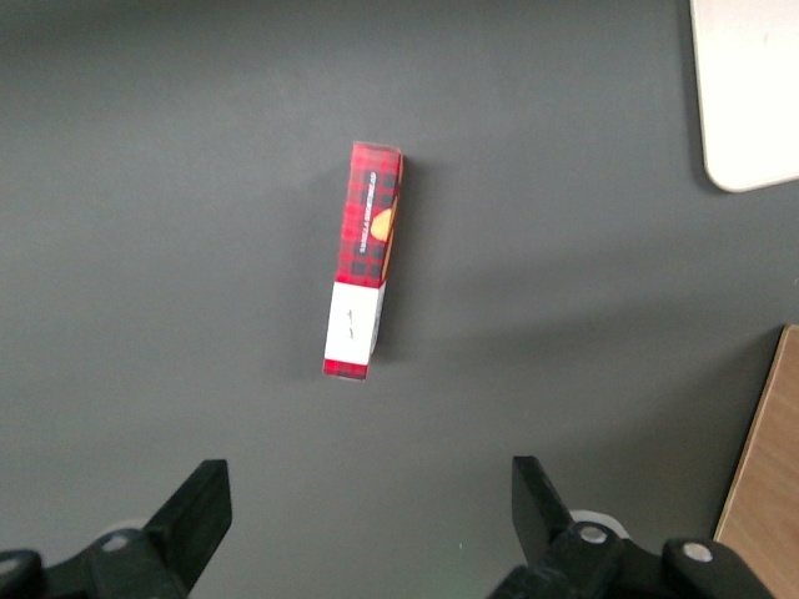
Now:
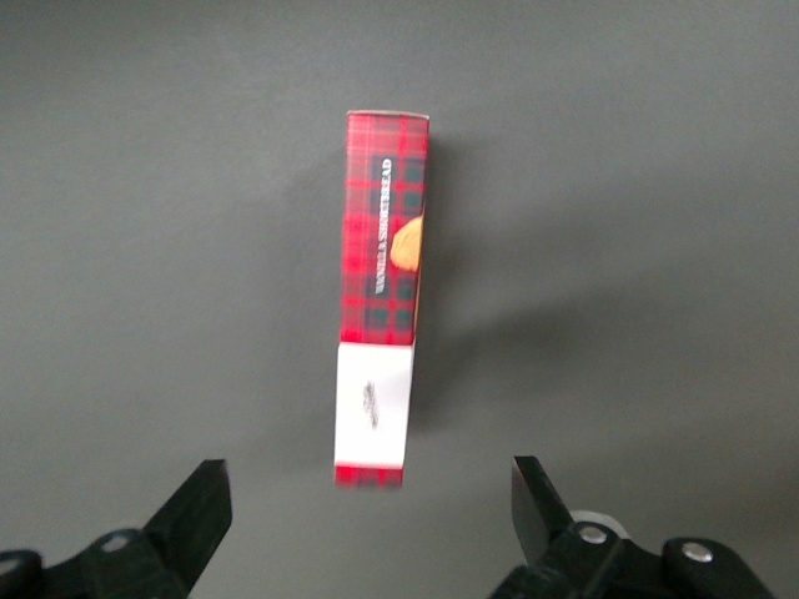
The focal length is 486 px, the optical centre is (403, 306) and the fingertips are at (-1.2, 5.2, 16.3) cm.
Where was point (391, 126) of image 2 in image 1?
[377, 154]
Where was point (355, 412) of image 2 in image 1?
[340, 328]
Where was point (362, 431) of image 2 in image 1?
[344, 340]
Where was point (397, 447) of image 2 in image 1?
[365, 352]
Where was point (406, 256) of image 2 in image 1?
[380, 232]
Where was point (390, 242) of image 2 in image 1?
[371, 222]
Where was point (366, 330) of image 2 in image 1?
[351, 275]
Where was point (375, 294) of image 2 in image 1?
[359, 253]
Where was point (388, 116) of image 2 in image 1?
[377, 147]
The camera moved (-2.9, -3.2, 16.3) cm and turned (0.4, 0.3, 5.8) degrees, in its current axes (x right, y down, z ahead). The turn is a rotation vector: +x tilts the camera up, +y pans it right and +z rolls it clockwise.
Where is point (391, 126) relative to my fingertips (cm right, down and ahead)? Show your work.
Match in image 1: (377, 154)
Lens distortion: small
Without the rotation = (377, 154) rotated by (-0.4, -0.3, -5.8) degrees = (359, 161)
Parallax in y = 161 - 126 = 35 px
Pixels from centre = 161 - 306 = -145 px
Depth = (focal length * move down - pixels from centre * move ahead) / parallax = (486 * (-3.2) - (-145) * 16.3) / 35 = (-1555.2 - (-2363.5)) / 35 = 808.3 / 35 = 23.1 cm
Right of the camera = (x - centre x) * depth / focal length = (391 - 403) * 23.1 / 486 = -0.6 cm
Down from the camera = (y - centre y) * depth / focal length = (126 - 306) * 23.1 / 486 = -8.6 cm
Offset = (right, down, depth) - fingertips = (-0.6, -8.6, 23.1) - (-1.2, 5.2, 16.3) = (0.6, -13.8, 6.8) cm
Would closing now pinch that exact spot? no
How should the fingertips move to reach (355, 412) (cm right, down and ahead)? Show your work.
Match in image 1: (340, 328)
Lens distortion: small
Without the rotation = (340, 328) rotated by (-0.4, -0.3, -5.8) degrees = (340, 338)
Parallax in y = 338 - 412 = -74 px
Pixels from centre = 338 - 306 = 32 px
Depth = (focal length * move down - pixels from centre * move ahead) / parallax = (486 * (-3.2) - 32 * 16.3) / (-74) = (-1555.2 - 521.6) / (-74) = -2076.8 / (-74) = 28.1 cm
Right of the camera = (x - centre x) * depth / focal length = (355 - 403) * 28.1 / 486 = -2.8 cm
Down from the camera = (y - centre y) * depth / focal length = (412 - 306) * 28.1 / 486 = 6.1 cm
Offset = (right, down, depth) - fingertips = (-2.8, 6.1, 28.1) - (-1.2, 5.2, 16.3) = (-1.6, 0.9, 11.8) cm
Would closing now pinch that exact spot? no
